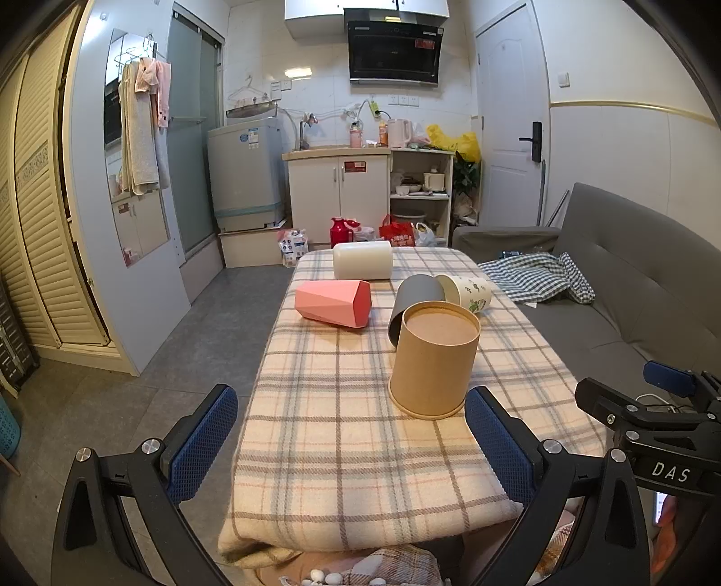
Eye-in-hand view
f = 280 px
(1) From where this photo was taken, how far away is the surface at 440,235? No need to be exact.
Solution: Approximately 2.12 m.
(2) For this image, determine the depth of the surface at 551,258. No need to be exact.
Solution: Approximately 0.91 m.
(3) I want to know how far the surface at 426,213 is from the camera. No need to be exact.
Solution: Approximately 2.06 m.
